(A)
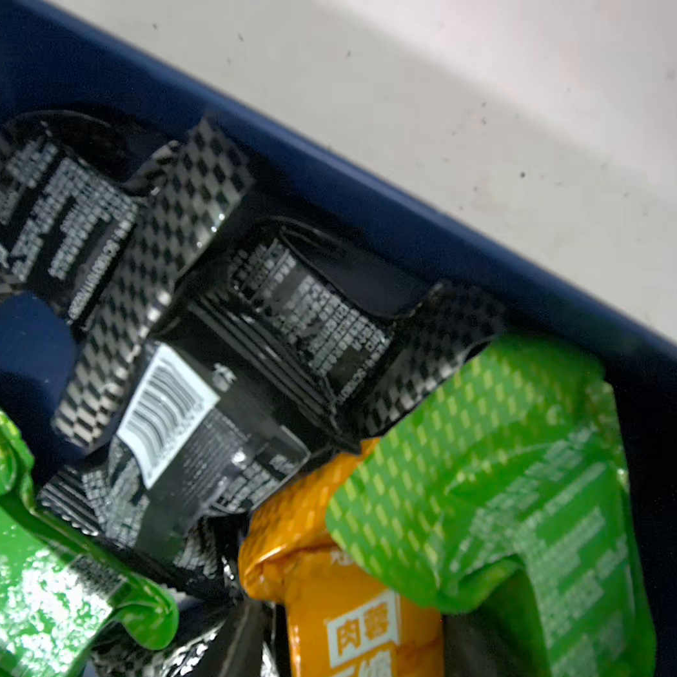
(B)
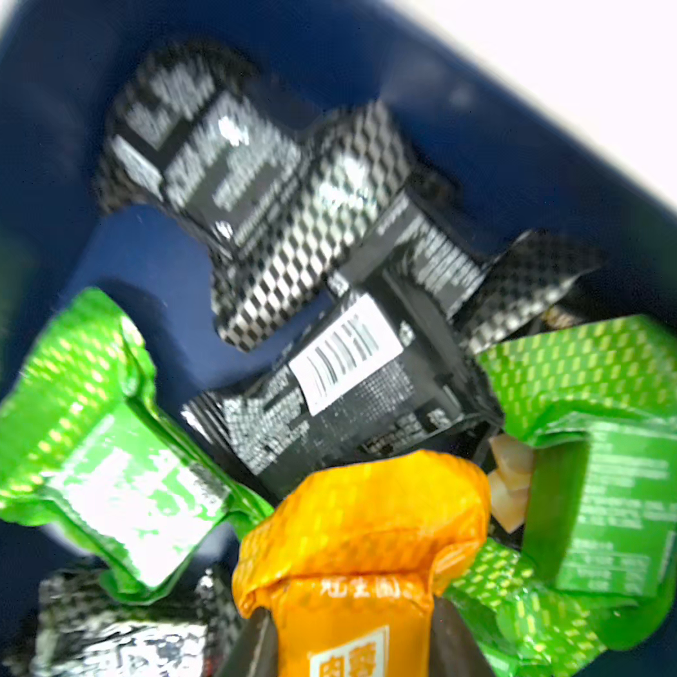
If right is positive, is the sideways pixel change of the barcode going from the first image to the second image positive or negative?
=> Positive.
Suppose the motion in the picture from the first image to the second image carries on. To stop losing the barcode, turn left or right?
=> Right.
